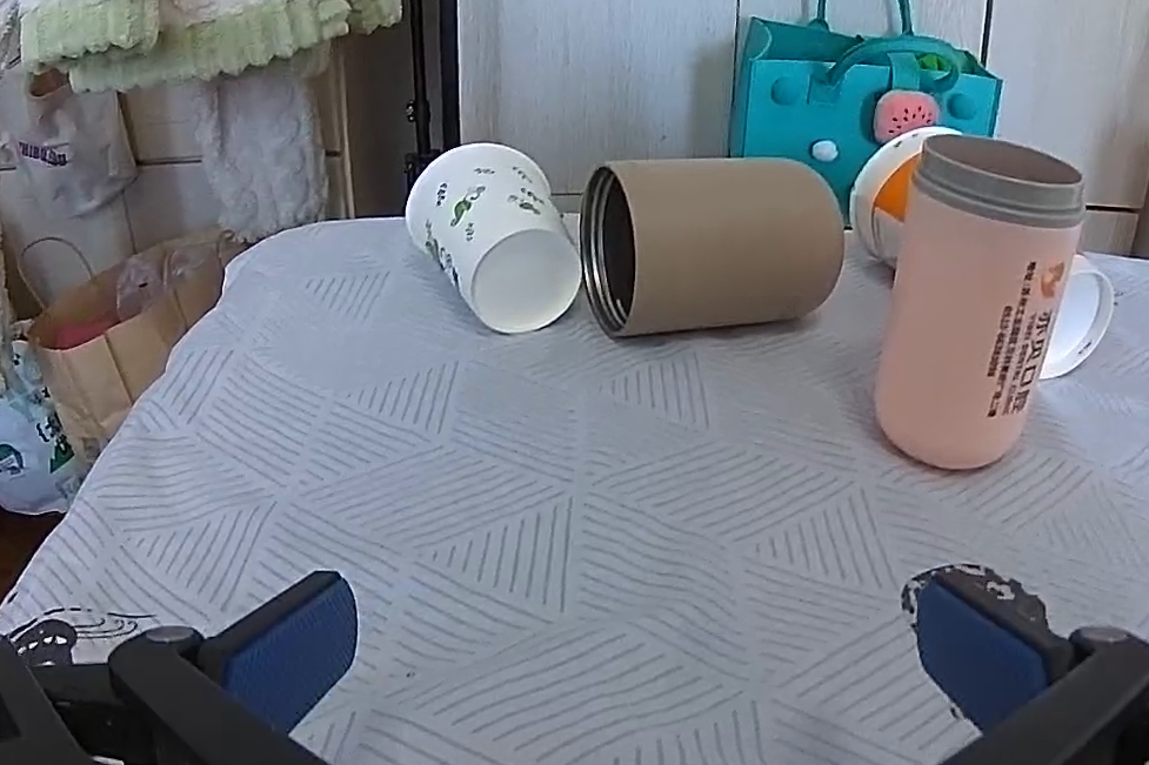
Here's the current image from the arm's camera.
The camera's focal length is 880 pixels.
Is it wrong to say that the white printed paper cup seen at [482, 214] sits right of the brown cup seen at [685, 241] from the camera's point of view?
yes
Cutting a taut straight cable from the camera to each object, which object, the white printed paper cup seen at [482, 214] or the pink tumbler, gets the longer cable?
the white printed paper cup
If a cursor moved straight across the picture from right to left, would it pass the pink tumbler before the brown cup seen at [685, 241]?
yes
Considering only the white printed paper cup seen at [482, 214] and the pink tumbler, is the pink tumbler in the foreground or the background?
the foreground
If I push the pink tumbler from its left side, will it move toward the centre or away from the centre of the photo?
away from the centre
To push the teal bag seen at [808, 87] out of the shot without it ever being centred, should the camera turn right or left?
left
